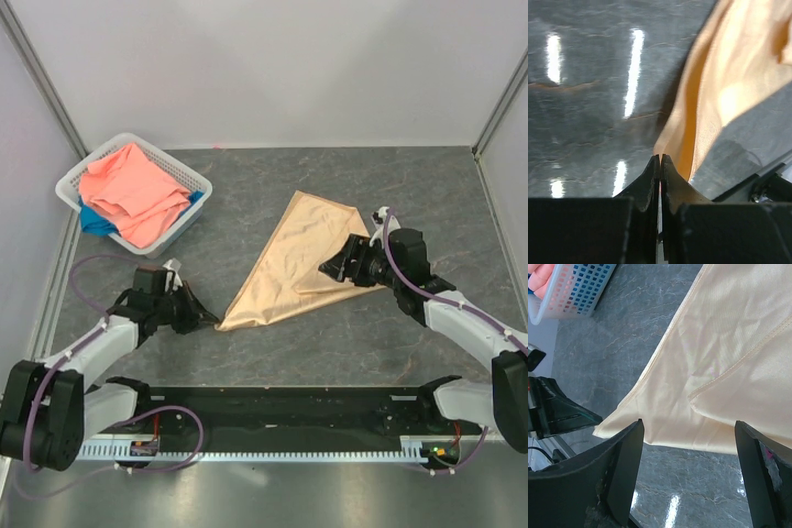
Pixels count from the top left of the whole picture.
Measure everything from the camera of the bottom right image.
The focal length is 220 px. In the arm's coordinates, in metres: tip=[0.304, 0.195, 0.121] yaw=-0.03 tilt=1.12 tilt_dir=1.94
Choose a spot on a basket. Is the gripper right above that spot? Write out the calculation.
Basket: at (572, 291)
Going straight down, the gripper lands at: (753, 423)
Error right in the picture ≈ -0.314 m
Error up in the picture ≈ 0.248 m
Picture right, in the arm's axes = (cos(yaw), sin(yaw)) = (cos(-0.03), sin(-0.03)) = (1.000, -0.030)
Picture up, in the arm's axes = (-sin(yaw), cos(yaw)) = (0.030, 1.000)
Move = error right * picture right + error up * picture up = -0.314 * (1.000, -0.030) + 0.248 * (0.030, 1.000) = (-0.307, 0.257) m
New position = tip + move = (0.304, 0.195) + (-0.307, 0.257) = (-0.003, 0.452) m
Distance to move = sqrt((-0.307)^2 + 0.257^2) = 0.400 m
Lined up (within 0.02 m)? 0.400 >= 0.02, so no
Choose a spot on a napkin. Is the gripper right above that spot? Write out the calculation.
Napkin: at (748, 346)
Going straight down, the gripper lands at: (753, 423)
Error right in the picture ≈ 0.000 m
Error up in the picture ≈ 0.085 m
Picture right, in the arm's axes = (cos(yaw), sin(yaw)) = (cos(-0.03), sin(-0.03)) = (1.000, -0.030)
Picture up, in the arm's axes = (-sin(yaw), cos(yaw)) = (0.030, 1.000)
Move = error right * picture right + error up * picture up = 0.000 * (1.000, -0.030) + 0.085 * (0.030, 1.000) = (0.003, 0.085) m
New position = tip + move = (0.304, 0.195) + (0.003, 0.085) = (0.307, 0.280) m
Distance to move = sqrt(0.003^2 + 0.085^2) = 0.085 m
Lined up (within 0.02 m)? 0.085 >= 0.02, so no
